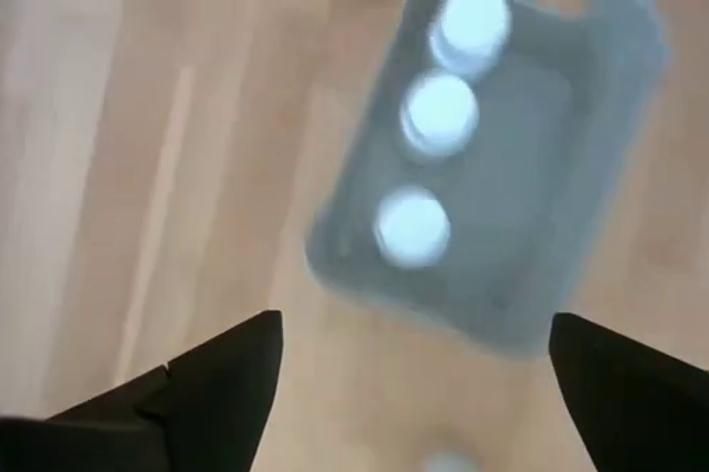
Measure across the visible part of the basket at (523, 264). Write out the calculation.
Actual size ≈ 17.7 cm
Edge pixels: (373, 94), (609, 191)
Apparent size = √((609 - 373)² + (191 - 94)²) = 255 px
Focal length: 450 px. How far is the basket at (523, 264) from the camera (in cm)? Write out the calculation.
Distance from the camera = focal length · actual size / apparent size = 450 · 17.7 / 255 = 31.2 cm
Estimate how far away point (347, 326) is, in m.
0.311
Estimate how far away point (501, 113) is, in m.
0.310
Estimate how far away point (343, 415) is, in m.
0.311
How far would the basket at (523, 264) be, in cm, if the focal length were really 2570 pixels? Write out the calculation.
Distance from the camera = focal length · actual size / apparent size = 2570 · 17.7 / 255 = 178.4 cm
